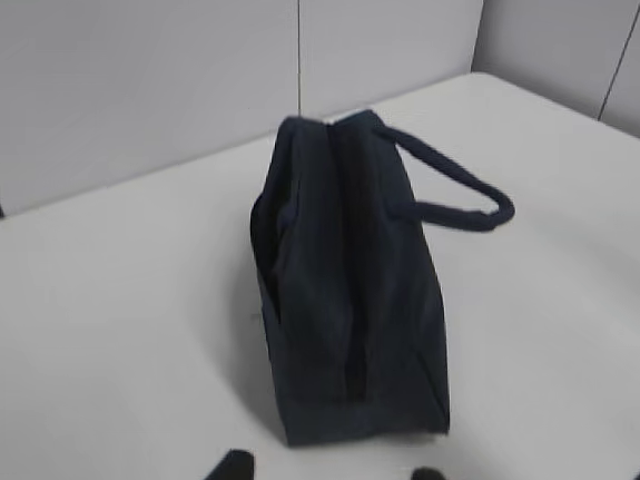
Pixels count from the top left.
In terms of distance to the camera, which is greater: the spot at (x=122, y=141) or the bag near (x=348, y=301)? the spot at (x=122, y=141)
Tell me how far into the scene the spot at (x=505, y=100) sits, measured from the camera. 76.9 cm
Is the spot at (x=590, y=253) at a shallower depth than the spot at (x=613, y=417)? nope
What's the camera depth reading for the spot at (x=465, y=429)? 41.9 cm
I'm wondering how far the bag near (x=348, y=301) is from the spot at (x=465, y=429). 16.0 cm
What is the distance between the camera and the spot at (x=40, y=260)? 54.5 cm
